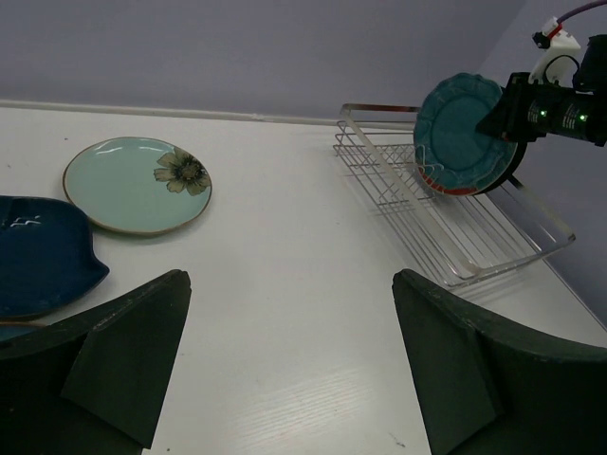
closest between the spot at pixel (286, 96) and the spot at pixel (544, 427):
The spot at pixel (544, 427)
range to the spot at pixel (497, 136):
587mm
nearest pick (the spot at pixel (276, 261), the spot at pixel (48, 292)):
The spot at pixel (48, 292)
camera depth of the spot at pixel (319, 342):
475mm
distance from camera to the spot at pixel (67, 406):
73mm
